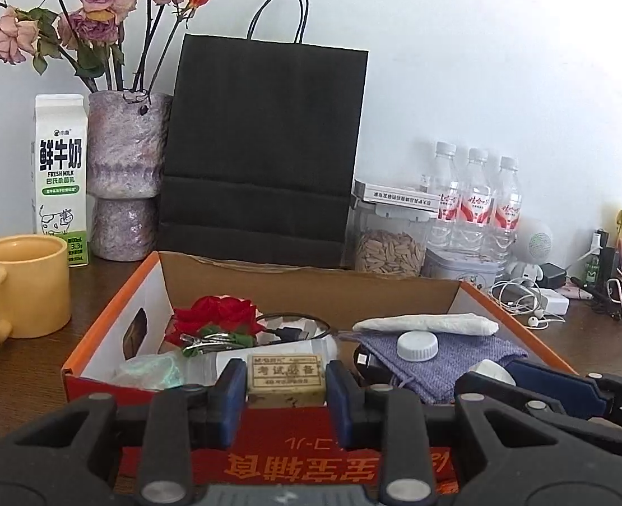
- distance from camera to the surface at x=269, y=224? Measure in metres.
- About 0.561 m
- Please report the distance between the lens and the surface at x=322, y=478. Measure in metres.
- About 0.213 m
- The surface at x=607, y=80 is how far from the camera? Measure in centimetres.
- About 65.7 cm
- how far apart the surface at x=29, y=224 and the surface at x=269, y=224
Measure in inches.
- About 17.7 in
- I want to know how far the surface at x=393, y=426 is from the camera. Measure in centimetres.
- About 8.1 cm
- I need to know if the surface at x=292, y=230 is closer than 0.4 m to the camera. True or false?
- False
